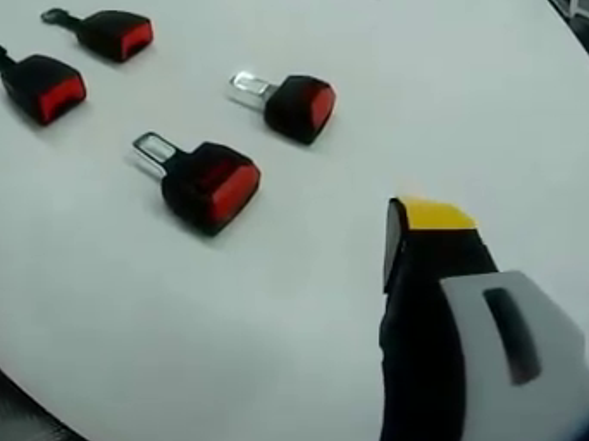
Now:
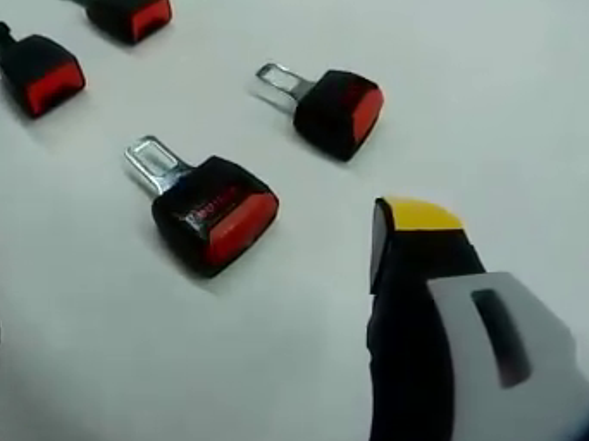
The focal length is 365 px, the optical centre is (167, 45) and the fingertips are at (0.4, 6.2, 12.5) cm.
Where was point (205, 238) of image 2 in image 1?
[209, 200]
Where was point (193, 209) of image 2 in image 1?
[197, 179]
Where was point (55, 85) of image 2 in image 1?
[62, 96]
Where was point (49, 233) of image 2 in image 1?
[70, 215]
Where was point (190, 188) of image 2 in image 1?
[191, 166]
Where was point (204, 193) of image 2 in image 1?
[203, 167]
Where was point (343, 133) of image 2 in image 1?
[305, 124]
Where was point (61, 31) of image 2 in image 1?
[56, 52]
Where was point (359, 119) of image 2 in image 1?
[316, 112]
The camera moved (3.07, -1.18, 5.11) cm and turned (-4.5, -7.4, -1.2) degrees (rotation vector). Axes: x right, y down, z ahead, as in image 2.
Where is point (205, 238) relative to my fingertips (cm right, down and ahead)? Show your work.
Match in image 1: (209, 200)
Lens distortion: too large to triangulate
Depth by eye: about 14.4 cm
Right of the camera: about 1.7 cm
Down from the camera: about 8.5 cm
From the fingertips = (right, down, depth) - fingertips = (1.7, 8.5, 14.4) - (0.4, 6.2, 12.5) = (1.3, 2.3, 1.9) cm
Would the fingertips close on that exact spot? no
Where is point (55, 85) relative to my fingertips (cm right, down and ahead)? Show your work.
Match in image 1: (62, 96)
Lens distortion: small
Without the rotation = (62, 96) rotated by (4.5, 7.4, 1.2) degrees = (111, 64)
Disparity in x = 111 - 55 = 56 px
Pixels from centre = 111 - 167 = -56 px
Depth = (focal length * move right - pixels from centre * move ahead) / disparity = (365 * 3.07 - (-56) * 5.11) / 56 = (1120.55 - (-286.16)) / 56 = 1406.71 / 56 = 25.1 cm
Right of the camera: about -8.0 cm
Down from the camera: about 2.9 cm
From the fingertips = (right, down, depth) - fingertips = (-8.0, 2.9, 25.1) - (0.4, 6.2, 12.5) = (-8.4, -3.3, 12.6) cm
Would the fingertips close on that exact spot? no
